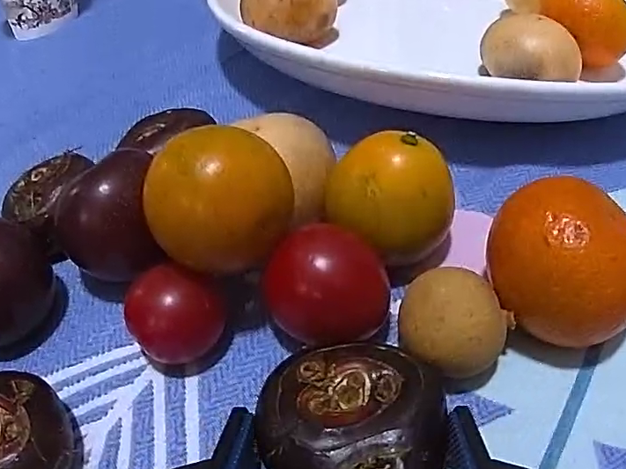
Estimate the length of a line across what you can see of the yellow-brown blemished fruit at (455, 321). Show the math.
Physical size ≈ 2.7 cm
Opposite edges: (406, 291), (502, 350)
Size in the image = √((502 − 406)² + (350 − 291)²) = 113 px
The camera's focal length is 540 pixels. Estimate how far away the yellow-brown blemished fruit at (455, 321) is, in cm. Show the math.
Depth = focal length × physical size ÷ size in the image = 540 × 2.7 ÷ 113 = 12.9 cm
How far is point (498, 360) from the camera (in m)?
0.14
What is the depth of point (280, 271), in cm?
13.1
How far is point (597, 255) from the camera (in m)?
0.12
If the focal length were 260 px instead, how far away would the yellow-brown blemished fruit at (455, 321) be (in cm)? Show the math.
Depth = focal length × physical size ÷ size in the image = 260 × 2.7 ÷ 113 = 6.2 cm
